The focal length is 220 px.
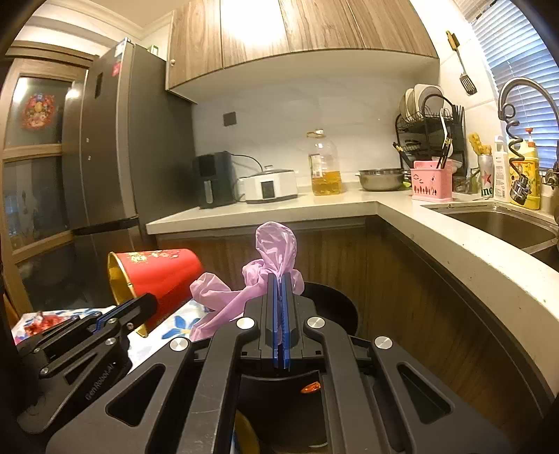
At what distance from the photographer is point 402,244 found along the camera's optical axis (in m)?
0.530

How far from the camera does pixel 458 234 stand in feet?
0.849

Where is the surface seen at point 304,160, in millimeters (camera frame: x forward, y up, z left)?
(1249, 410, -158)

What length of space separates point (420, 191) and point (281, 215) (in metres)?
0.508

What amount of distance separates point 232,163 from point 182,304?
1250 mm

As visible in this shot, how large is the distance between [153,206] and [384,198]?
1034 millimetres

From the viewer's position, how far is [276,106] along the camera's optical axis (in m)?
1.202

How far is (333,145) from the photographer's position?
102.5 cm

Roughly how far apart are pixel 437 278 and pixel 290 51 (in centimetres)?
108.3

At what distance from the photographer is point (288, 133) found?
4.040ft

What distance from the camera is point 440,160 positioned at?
0.510 meters

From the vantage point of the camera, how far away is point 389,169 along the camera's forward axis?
952 mm

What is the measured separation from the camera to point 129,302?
0.399 feet

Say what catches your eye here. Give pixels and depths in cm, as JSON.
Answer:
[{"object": "grey fridge", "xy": [112, 147], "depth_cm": 69.0}, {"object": "white countertop", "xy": [454, 244], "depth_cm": 23.2}, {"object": "crumpled purple glove", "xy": [273, 251], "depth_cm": 12.7}]

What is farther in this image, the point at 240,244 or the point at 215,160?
the point at 215,160

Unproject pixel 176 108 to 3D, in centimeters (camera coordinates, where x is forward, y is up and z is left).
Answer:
(107.8, 74.6, 63.0)

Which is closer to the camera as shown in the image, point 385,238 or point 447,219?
point 447,219

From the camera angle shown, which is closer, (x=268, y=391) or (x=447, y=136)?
(x=268, y=391)
